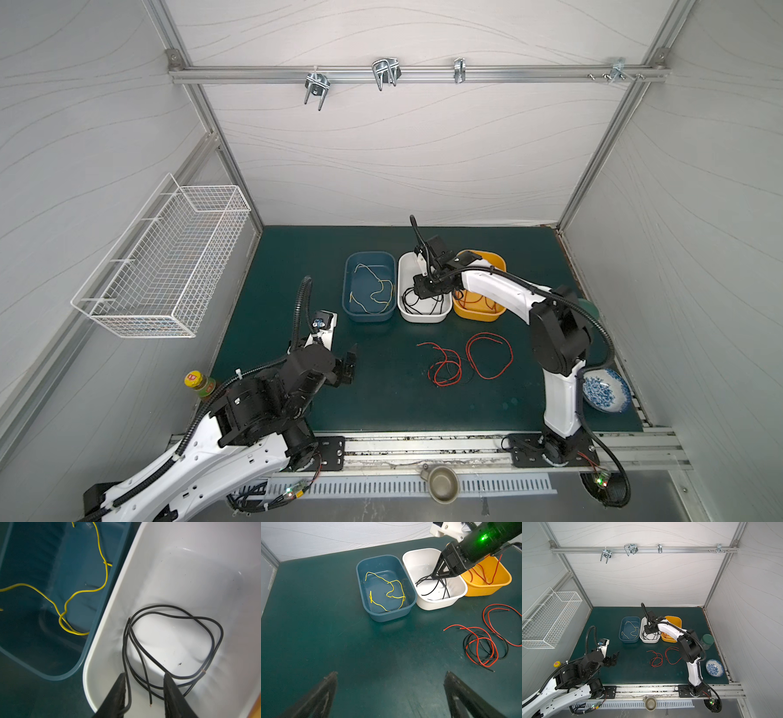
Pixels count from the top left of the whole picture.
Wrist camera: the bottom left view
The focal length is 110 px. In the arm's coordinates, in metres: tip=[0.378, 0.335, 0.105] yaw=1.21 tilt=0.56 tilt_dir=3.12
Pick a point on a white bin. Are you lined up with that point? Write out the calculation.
White bin: at (111, 616)
Where the gripper would land: (153, 653)
Gap right in the picture: about -0.043 m
Gap up in the picture: about 0.052 m
Picture right, in the arm's axes = (cos(yaw), sin(yaw)) = (cos(1.21), sin(1.21)) = (0.353, 0.936)
Picture up, in the arm's axes = (-sin(yaw), cos(yaw)) = (-0.936, 0.353)
Move = gap right * picture right + gap up * picture up = -0.043 * (0.353, 0.936) + 0.052 * (-0.936, 0.353) = (-0.064, -0.022) m
Target = tip + move = (0.378, 0.335) + (-0.064, -0.022) = (0.314, 0.313) m
Distance to move = sqrt((-0.064)^2 + (-0.022)^2) = 0.068 m
Lined up (within 0.02 m)? 0.068 >= 0.02, so no
